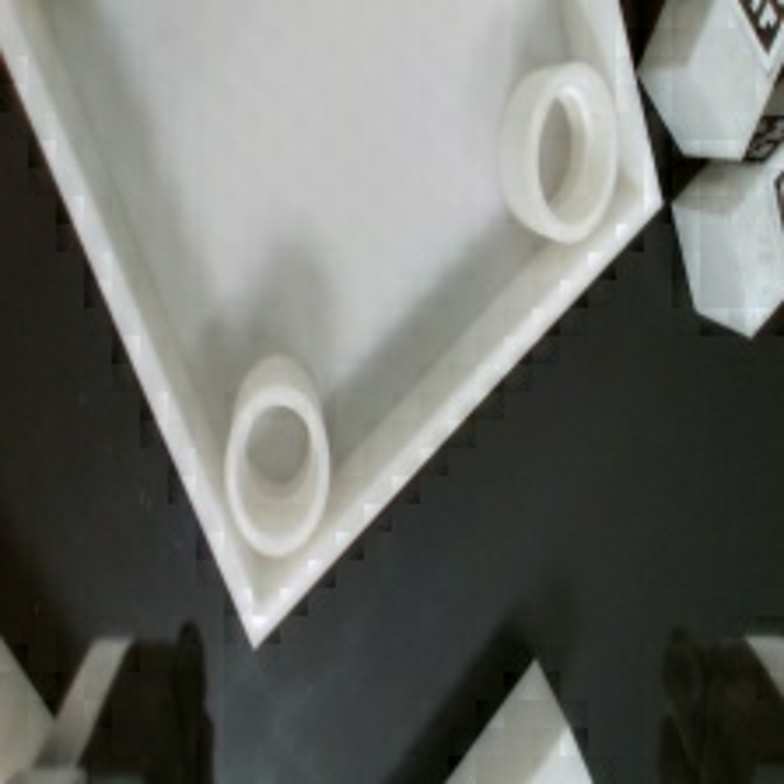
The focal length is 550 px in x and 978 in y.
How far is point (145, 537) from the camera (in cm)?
19.9
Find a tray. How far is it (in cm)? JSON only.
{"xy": [386, 211], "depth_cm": 20.0}
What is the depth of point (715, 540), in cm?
25.3
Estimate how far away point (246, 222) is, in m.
0.19
